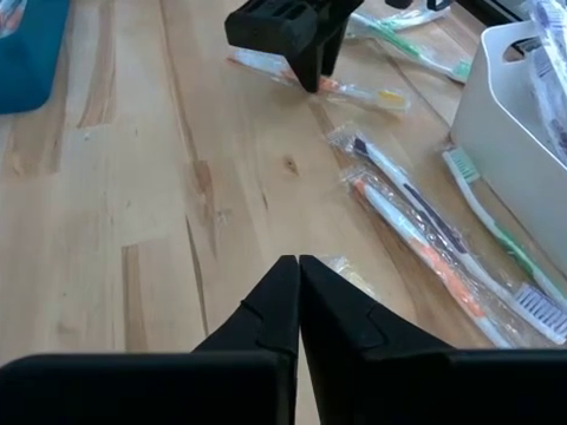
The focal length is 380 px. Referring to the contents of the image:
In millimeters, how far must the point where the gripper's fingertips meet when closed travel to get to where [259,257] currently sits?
135

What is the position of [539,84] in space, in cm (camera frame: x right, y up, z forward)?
(18.6, 9.3, 28.3)

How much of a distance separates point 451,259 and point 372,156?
9.5 cm

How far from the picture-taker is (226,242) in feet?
0.814

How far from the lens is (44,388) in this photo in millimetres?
35

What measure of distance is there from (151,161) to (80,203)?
60 millimetres

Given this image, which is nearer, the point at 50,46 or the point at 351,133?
the point at 351,133

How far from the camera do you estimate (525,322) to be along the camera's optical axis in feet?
0.702

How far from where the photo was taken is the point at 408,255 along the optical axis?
0.246 meters

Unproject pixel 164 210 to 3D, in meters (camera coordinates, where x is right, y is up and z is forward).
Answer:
(-0.082, 0.001, 0.263)

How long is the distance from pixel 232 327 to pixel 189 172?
0.764ft

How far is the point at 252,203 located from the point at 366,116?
0.443 ft

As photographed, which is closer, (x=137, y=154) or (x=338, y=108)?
(x=137, y=154)

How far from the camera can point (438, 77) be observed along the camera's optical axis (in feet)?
1.211

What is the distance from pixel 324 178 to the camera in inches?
11.22

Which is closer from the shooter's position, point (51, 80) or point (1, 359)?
point (1, 359)

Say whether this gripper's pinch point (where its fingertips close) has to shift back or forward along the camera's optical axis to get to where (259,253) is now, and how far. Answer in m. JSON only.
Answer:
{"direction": "forward", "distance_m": 0.135}

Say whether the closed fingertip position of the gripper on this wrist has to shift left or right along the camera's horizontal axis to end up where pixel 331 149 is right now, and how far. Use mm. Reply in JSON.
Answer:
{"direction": "right", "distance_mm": 31}

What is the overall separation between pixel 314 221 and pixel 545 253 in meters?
0.147

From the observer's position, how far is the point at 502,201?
27.3cm

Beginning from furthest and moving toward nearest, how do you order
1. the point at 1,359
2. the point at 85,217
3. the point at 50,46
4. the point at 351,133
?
the point at 50,46
the point at 351,133
the point at 85,217
the point at 1,359

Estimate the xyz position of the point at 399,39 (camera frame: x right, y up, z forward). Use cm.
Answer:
(11.6, 17.3, 38.4)

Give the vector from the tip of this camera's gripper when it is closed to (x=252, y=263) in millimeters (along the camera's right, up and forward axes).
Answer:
(-26, -14, 130)

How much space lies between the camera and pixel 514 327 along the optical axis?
21.4cm

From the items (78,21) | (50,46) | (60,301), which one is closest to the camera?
(60,301)

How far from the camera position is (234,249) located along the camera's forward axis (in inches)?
9.65

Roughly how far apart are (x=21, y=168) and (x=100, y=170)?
0.203 ft
